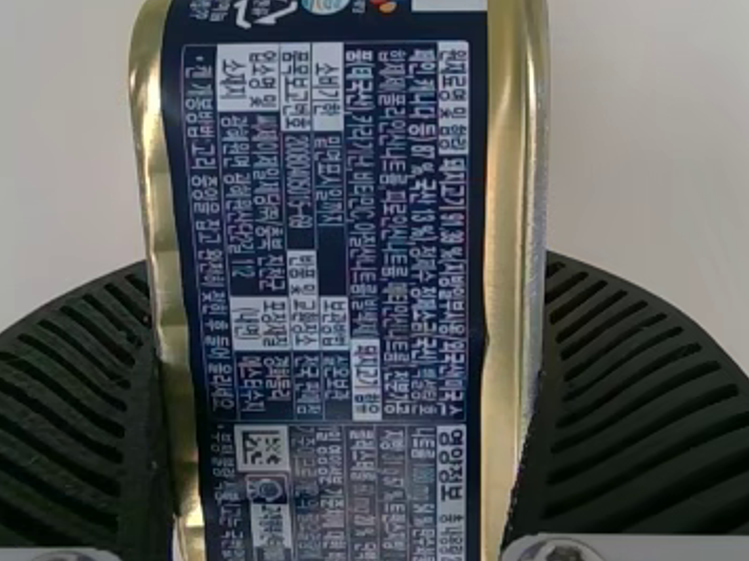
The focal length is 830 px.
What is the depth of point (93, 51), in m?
0.21
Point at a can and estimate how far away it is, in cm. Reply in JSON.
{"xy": [342, 140], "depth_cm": 9.2}
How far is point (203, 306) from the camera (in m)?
0.10
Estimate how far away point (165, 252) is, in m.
0.10
